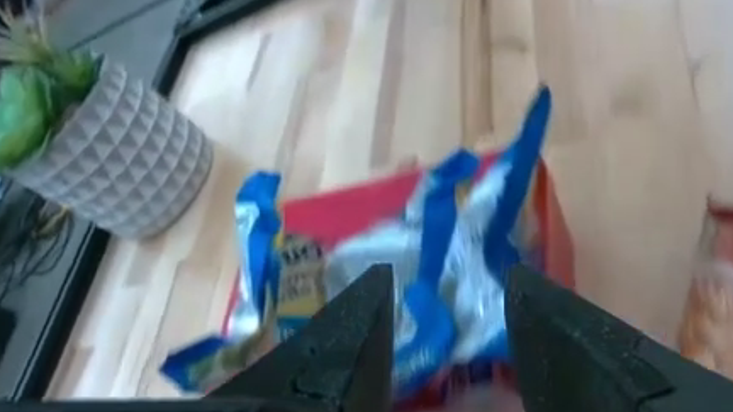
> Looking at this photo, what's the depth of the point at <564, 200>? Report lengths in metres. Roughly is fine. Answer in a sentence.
From the lens, the point at <564, 200> is about 0.30 metres away.
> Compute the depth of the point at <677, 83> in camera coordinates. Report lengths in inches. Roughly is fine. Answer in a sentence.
The distance from the camera to the point at <677, 83> is 12 inches.
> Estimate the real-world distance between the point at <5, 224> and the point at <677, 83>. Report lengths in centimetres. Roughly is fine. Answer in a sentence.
The point at <5, 224> and the point at <677, 83> sit about 345 centimetres from each other.
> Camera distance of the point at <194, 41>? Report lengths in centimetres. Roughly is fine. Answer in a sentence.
The point at <194, 41> lies at roughly 71 centimetres from the camera.
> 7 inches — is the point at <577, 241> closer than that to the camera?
No.
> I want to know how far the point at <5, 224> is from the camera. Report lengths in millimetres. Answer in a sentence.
Measured from the camera, the point at <5, 224> is 3034 millimetres away.
